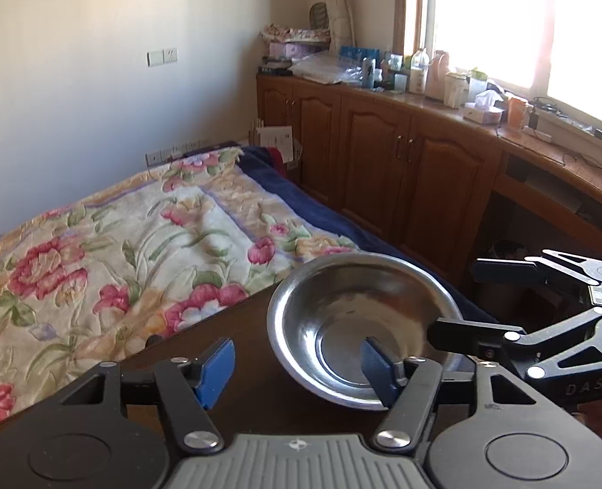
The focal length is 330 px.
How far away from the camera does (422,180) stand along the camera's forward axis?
1.220 metres

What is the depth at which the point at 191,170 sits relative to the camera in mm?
1098

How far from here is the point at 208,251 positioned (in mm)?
768

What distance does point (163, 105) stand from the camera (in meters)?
1.617

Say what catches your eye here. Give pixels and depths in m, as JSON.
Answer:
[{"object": "floral bedspread", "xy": [122, 246], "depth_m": 0.785}, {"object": "dark wooden table", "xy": [253, 386], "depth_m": 0.205}]

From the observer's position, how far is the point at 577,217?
2.437 ft

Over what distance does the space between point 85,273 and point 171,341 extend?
0.632m

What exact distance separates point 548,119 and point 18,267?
75.96 inches

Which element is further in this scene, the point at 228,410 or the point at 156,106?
the point at 156,106

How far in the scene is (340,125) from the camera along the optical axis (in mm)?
1479

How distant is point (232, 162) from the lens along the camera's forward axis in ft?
3.731

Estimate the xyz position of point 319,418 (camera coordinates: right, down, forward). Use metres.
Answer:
(0.012, 0.110, 0.187)

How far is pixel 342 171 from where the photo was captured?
5.194ft

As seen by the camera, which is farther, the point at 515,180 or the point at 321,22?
the point at 321,22

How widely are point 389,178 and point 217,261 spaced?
35.48 inches

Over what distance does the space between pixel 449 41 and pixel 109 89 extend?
5.825 ft

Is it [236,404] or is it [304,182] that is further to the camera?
[304,182]

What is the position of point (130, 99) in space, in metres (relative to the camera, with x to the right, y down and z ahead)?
(-0.916, -0.810, 1.480)
